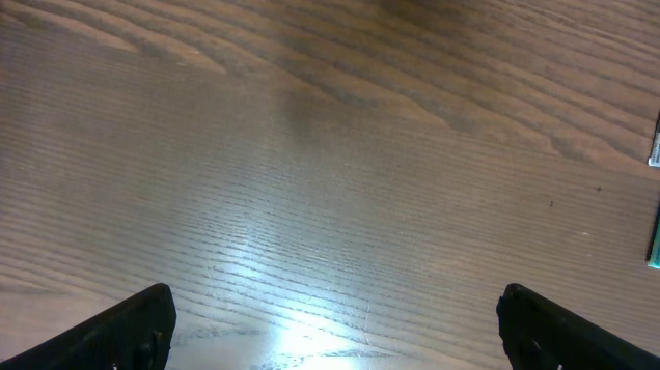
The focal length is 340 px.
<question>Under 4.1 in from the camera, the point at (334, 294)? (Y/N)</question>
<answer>N</answer>
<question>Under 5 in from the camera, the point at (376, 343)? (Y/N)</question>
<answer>N</answer>
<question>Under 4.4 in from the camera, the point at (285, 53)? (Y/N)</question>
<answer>N</answer>
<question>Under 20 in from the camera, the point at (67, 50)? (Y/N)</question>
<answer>Y</answer>
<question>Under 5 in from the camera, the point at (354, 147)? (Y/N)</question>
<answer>N</answer>
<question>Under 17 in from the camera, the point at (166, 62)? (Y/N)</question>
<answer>Y</answer>
